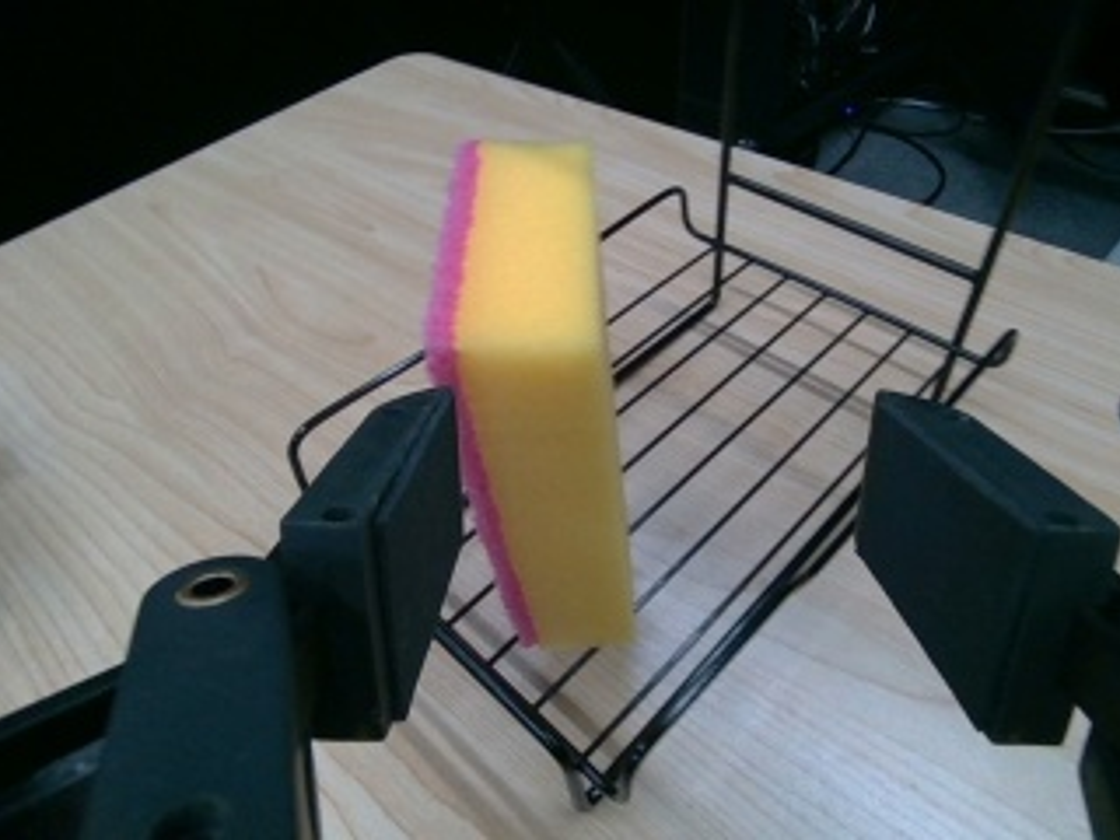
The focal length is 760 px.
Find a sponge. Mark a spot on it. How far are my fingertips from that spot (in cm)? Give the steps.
Where the fingertips would meet: pixel (660, 464), depth ≈ 11.2 cm
Sponge: pixel (516, 323), depth ≈ 12.4 cm
Forward = object depth - fingertip depth = 12.4 - 11.2 = 1.2 cm
Right of the fingertips ≈ -2.3 cm
Down from the fingertips ≈ -2.2 cm
Distance = sqrt(forward^2 + right^2 + down^2) = sqrt(1.2^2 + (-2.3)^2 + (-2.2)^2) = 3.4 cm
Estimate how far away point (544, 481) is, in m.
0.15
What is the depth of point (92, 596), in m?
0.27
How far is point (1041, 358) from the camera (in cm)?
30.9
